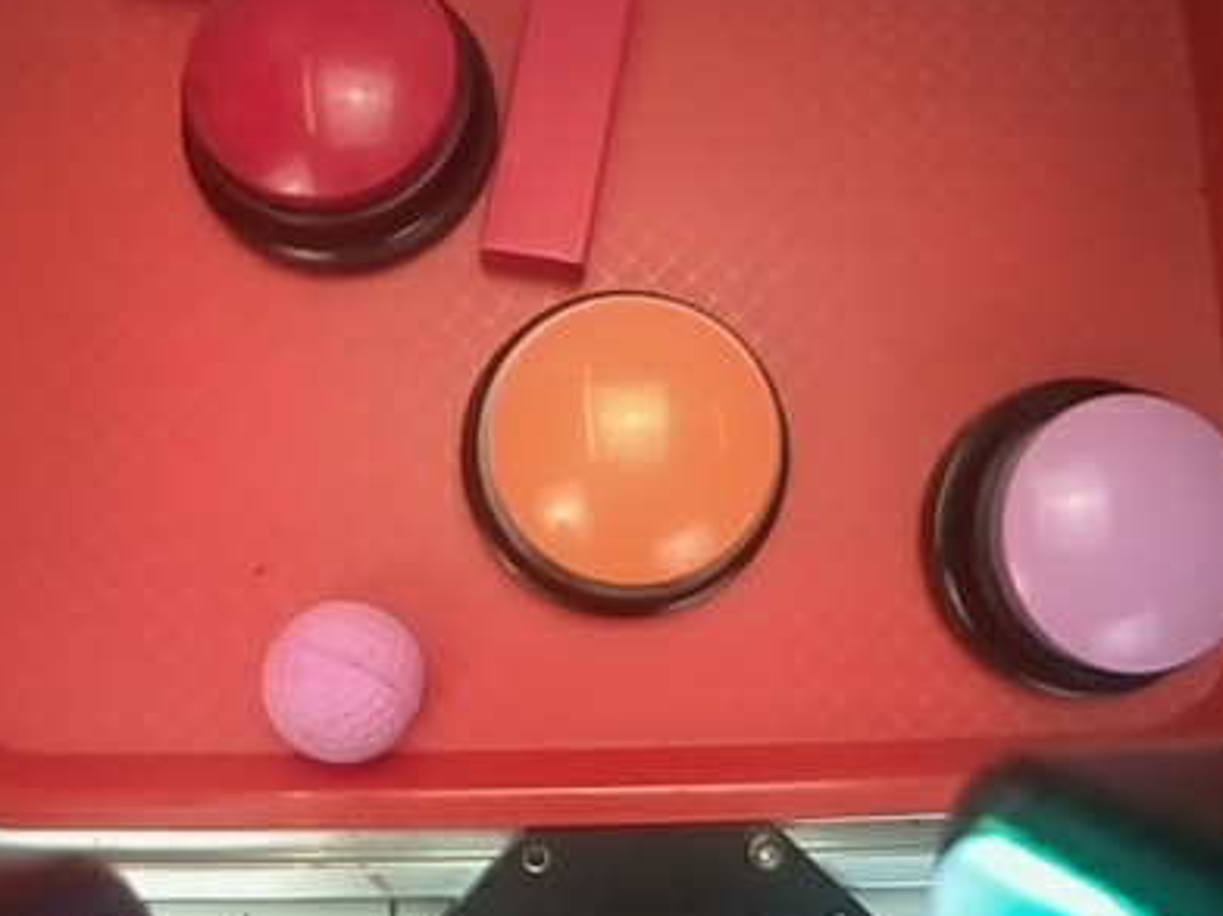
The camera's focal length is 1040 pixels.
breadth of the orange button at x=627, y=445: 8.0 centimetres
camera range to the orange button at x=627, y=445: 25.2 centimetres
